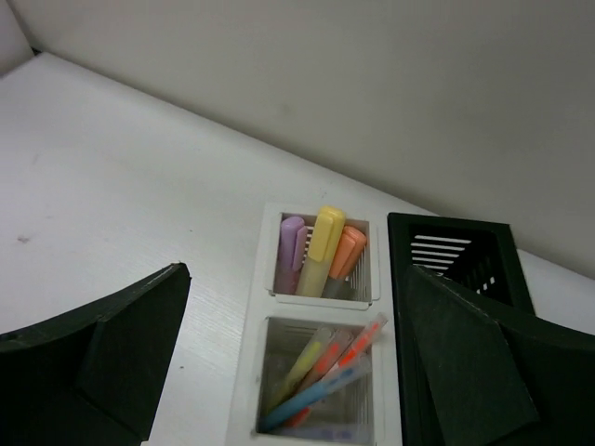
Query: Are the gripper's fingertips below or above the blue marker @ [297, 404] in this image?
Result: above
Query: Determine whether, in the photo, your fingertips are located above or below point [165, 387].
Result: above
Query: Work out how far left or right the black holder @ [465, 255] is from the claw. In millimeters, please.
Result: right by 159
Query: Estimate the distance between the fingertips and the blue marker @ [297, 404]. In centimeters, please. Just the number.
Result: 16.7
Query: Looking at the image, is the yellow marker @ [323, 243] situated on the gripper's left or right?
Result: right
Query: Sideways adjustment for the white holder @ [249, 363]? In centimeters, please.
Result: left by 3.0
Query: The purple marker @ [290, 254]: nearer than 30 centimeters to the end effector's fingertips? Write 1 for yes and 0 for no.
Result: 1
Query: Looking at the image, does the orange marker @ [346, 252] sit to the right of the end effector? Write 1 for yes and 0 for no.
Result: 1
